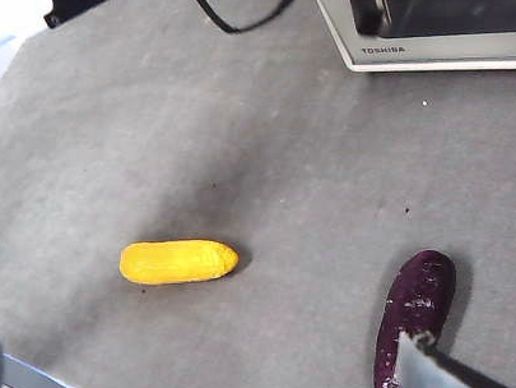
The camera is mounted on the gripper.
Tell me how much farther the gripper must advance to line up with the eggplant at (414,300).
26.9 centimeters.

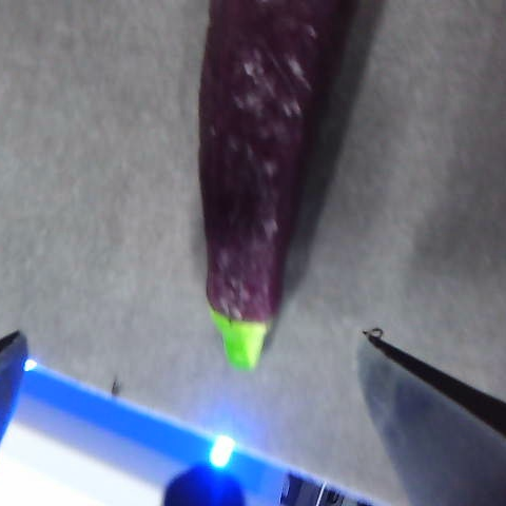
Tell me how much farther the gripper must advance to line up with the eggplant at (257,158).
3.0 centimeters.

